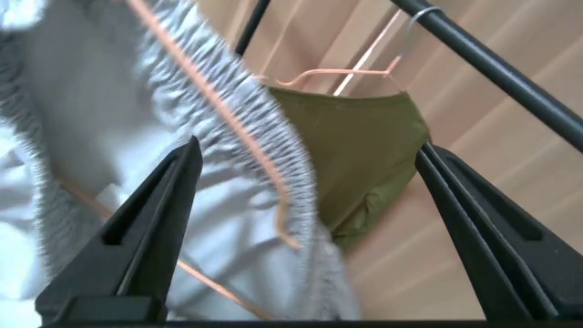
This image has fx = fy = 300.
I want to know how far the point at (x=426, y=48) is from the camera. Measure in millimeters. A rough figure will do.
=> 498mm
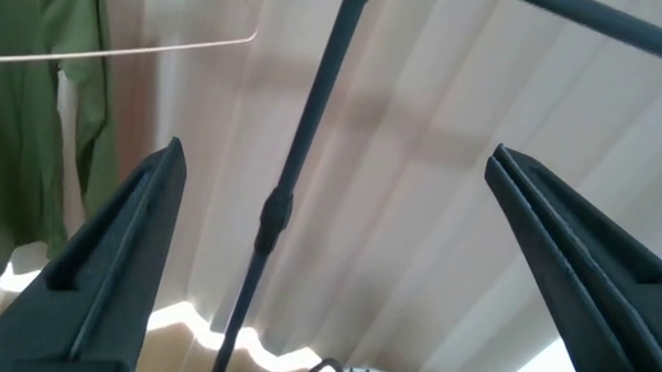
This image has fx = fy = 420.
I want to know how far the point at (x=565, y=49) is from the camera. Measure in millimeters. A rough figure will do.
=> 602mm
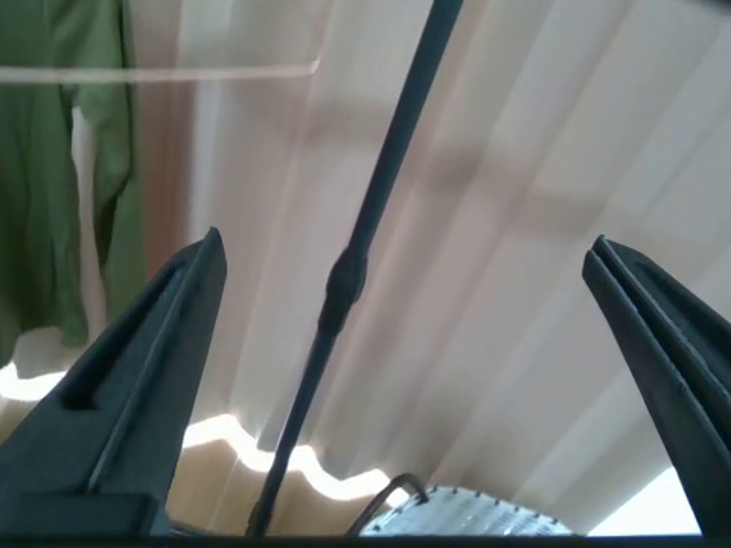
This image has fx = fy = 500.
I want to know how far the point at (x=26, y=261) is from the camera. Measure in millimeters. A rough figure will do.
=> 758mm
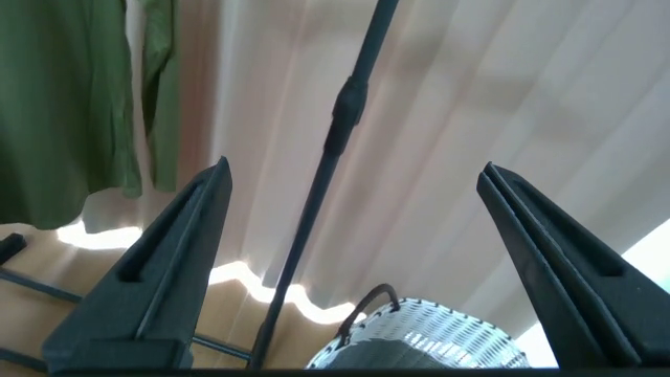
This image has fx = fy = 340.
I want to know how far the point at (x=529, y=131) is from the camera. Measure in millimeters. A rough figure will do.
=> 641mm
